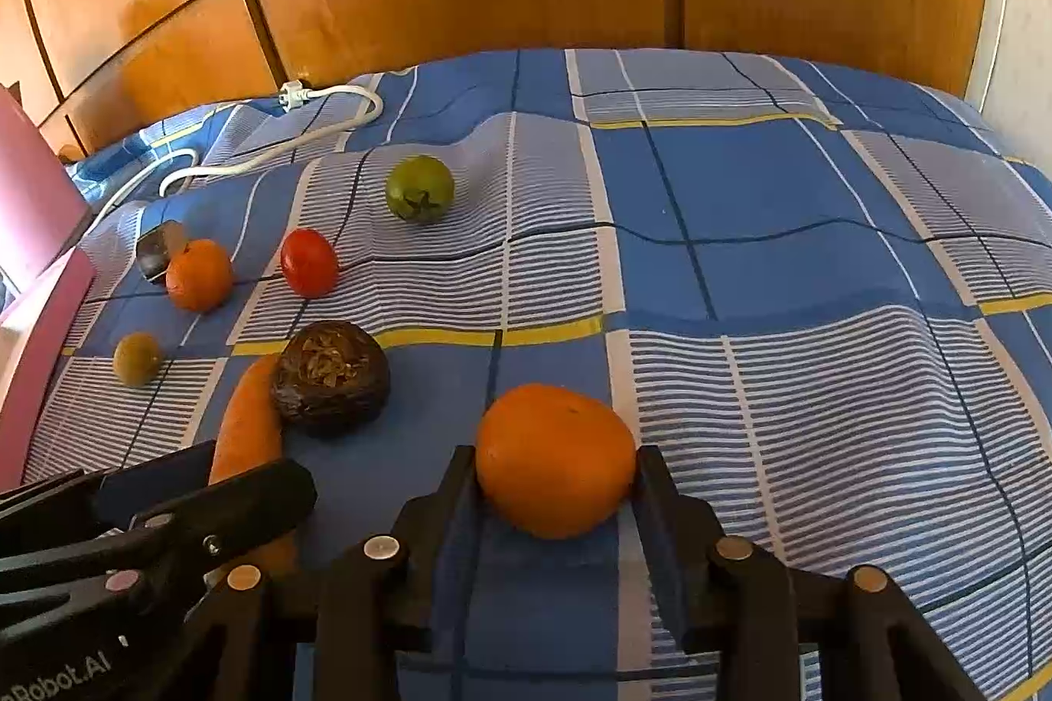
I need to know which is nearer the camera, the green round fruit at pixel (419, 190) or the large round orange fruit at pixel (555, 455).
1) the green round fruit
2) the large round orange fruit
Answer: 2
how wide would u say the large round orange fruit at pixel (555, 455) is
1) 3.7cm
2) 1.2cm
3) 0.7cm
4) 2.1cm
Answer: 1
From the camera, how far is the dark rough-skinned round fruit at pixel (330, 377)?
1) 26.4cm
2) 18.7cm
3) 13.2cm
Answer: 3
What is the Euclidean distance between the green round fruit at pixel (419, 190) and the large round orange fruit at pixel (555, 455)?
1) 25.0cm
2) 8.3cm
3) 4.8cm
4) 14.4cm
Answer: 4
